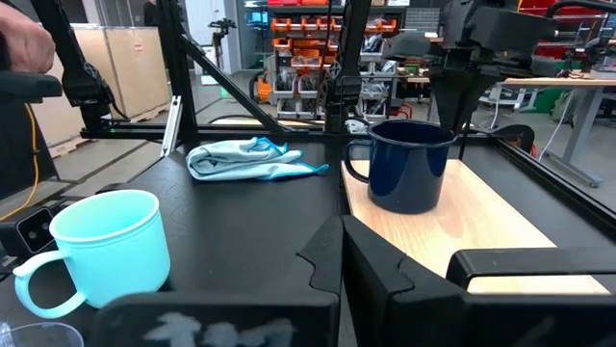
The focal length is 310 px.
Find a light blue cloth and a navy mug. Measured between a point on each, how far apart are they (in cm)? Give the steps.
Light blue cloth: at (236, 159), depth ≈ 56.0 cm
Navy mug: at (409, 145), depth ≈ 33.9 cm
Difference in the image plane ≈ 23.9 cm
Depth difference = 56.0 - 33.9 = 22.1 cm
Total distance = √(difference in the image plane² + depth difference²) = √(23.9² + 22.1²) = 32.6 cm
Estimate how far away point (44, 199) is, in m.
2.325
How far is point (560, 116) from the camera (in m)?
3.518
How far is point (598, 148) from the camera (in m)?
3.271
